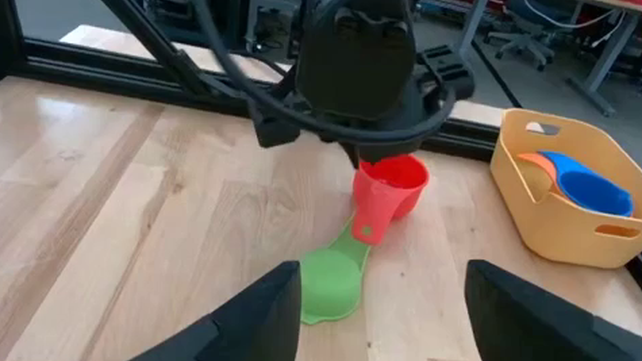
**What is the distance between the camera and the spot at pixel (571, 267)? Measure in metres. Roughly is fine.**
0.44 metres

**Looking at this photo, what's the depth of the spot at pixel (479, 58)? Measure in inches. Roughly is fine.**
143 inches

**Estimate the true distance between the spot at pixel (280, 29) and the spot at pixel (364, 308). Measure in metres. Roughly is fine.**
2.92 metres

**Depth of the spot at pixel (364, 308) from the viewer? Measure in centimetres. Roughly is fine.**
35 centimetres

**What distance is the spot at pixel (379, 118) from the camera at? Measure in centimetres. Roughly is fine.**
25 centimetres

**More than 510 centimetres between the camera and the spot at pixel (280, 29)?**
no

